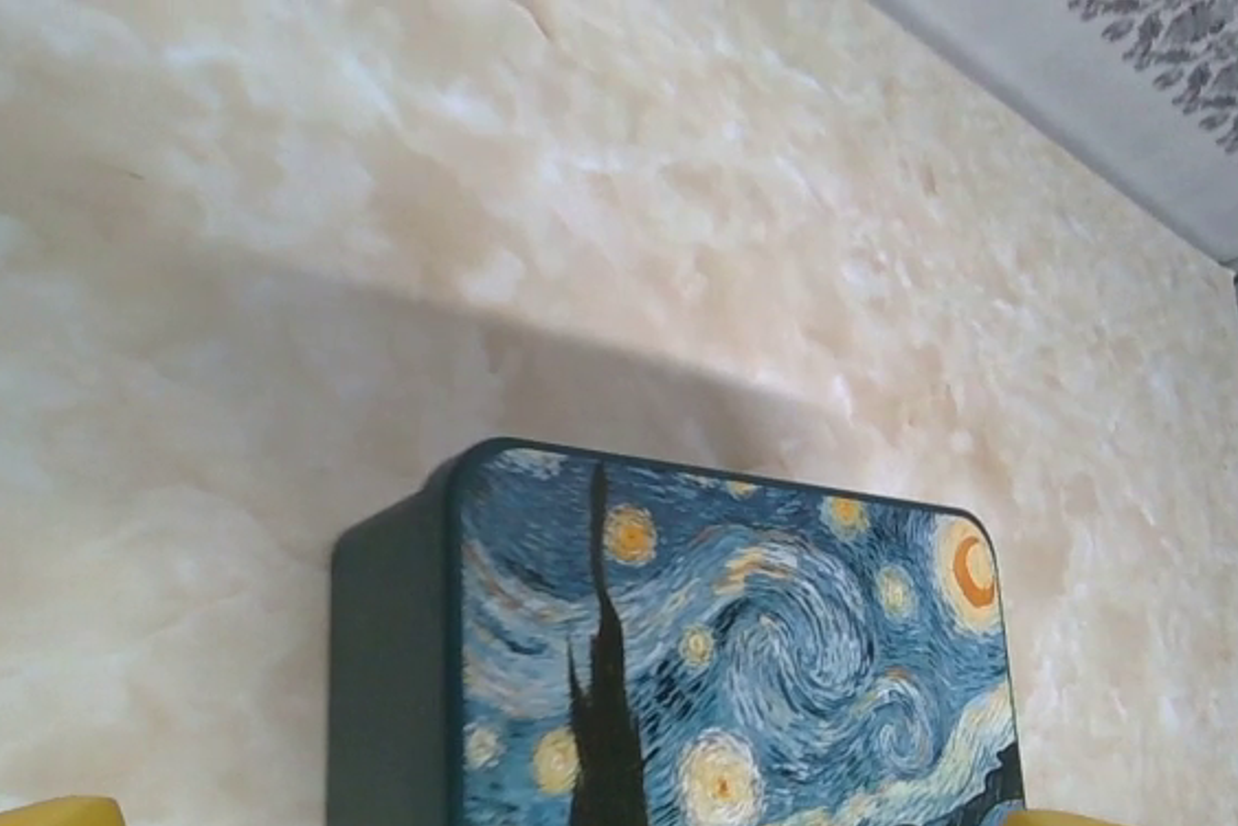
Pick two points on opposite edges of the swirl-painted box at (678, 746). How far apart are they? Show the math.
Physical size ~ 18.1 cm
Edges: (330, 746), (1015, 746)
Apparent size = 1015 - 330 = 685 px
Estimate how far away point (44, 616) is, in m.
0.182
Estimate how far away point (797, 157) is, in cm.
35.7
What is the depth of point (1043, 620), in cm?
39.5
